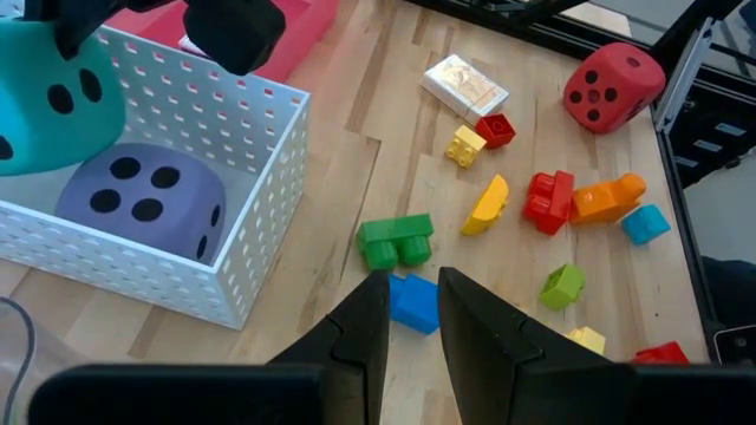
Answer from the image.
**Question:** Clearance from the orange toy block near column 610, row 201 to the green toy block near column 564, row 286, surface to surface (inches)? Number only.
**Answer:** 2.8

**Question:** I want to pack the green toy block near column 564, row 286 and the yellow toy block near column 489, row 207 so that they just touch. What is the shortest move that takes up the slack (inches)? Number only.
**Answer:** 2.8

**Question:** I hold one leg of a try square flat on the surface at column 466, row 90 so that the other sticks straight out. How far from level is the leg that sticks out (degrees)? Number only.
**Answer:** 88

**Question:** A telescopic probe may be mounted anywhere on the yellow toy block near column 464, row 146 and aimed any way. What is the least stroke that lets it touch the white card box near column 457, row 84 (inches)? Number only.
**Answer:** 1.6

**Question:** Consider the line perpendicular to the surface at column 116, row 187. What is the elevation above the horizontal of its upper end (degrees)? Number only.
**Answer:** 88

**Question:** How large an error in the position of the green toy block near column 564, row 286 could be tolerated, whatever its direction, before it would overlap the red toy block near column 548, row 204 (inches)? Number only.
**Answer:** 1.8

